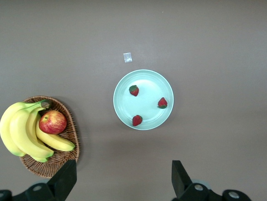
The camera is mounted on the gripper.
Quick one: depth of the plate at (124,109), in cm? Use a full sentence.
The plate at (124,109) is at a depth of 54.5 cm.

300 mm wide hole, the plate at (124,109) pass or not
yes

